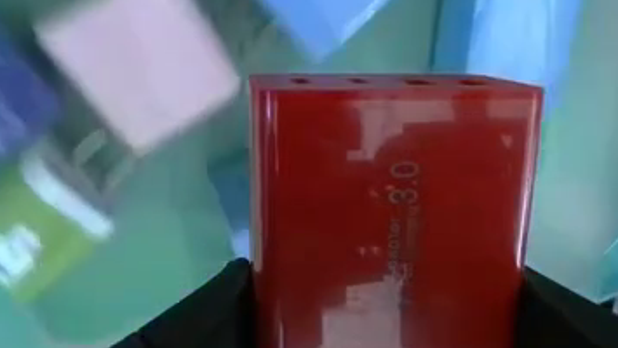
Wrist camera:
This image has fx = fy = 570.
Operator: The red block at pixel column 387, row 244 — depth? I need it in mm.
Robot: 86 millimeters
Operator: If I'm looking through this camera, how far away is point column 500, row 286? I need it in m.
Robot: 0.090 meters
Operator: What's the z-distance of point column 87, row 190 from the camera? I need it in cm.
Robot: 17.9 centimeters
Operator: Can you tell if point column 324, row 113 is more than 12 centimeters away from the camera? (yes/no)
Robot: no
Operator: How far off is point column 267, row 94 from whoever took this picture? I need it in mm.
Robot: 80 millimeters
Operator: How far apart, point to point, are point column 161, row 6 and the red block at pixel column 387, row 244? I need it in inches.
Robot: 4.0 inches
